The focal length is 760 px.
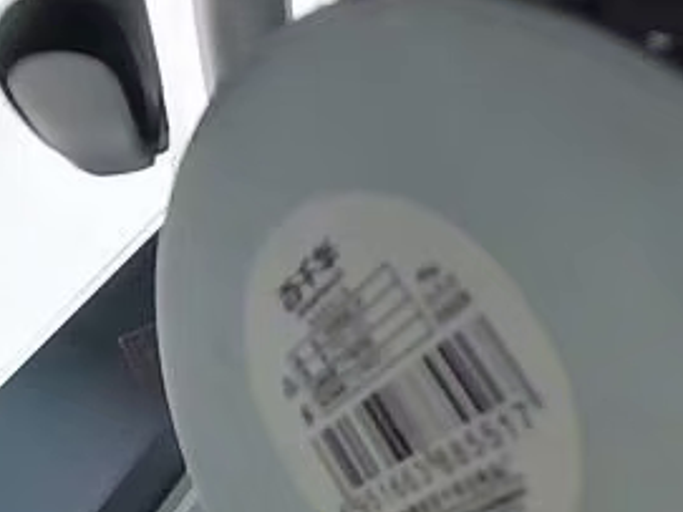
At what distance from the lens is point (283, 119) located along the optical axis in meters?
0.094

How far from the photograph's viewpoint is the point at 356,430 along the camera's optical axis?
0.326 feet

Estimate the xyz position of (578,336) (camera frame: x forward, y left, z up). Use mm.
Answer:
(72, -22, -7)

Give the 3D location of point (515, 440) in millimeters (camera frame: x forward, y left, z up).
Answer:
(82, -19, -19)

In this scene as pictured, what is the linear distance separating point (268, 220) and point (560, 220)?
0.140ft

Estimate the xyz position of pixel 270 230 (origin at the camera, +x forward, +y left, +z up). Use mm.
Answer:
(101, 9, 4)

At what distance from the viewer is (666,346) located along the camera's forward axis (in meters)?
0.066

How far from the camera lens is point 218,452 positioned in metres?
0.123

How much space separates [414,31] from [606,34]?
2.1 cm

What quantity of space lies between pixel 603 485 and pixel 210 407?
0.213 feet

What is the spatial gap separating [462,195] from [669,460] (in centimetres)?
3.2

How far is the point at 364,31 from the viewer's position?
0.269ft

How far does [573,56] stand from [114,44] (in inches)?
2.56

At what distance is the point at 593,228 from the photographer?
0.068m

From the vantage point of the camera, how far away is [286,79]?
0.092 meters

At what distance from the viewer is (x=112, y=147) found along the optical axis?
12.1 centimetres

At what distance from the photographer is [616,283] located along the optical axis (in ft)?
0.222
